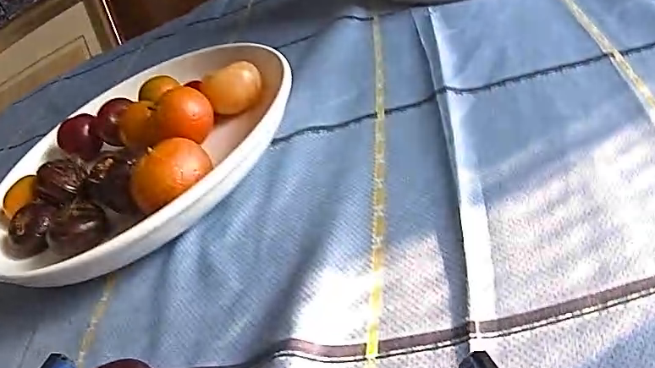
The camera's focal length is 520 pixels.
If the robot turns its camera a little to the right, does the small orange seen at (x=175, y=162) move toward the middle of the view?
no
Because of the small orange seen at (x=175, y=162), which side of the frame is the risky lane, right or left?
left
